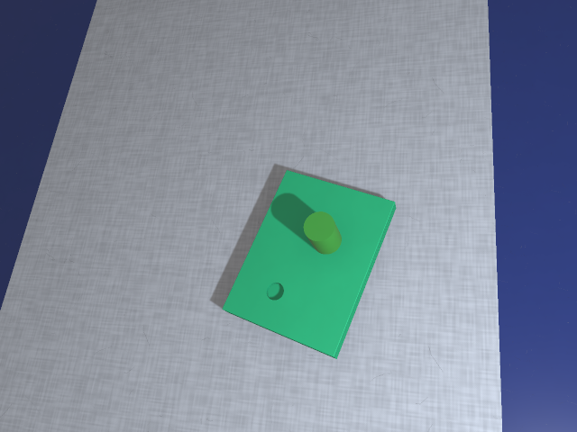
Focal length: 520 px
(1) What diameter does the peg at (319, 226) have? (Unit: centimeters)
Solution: 3.7
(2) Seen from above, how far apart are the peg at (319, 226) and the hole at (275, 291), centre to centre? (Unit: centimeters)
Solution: 9.0
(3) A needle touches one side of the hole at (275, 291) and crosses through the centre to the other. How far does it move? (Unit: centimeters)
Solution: 2.2
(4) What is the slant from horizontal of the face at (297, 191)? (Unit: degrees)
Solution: 0
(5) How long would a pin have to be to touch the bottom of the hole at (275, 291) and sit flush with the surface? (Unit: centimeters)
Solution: 0.7
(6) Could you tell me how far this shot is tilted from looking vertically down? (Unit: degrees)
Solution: 27
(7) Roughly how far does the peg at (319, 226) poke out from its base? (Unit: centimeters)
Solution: 4.9
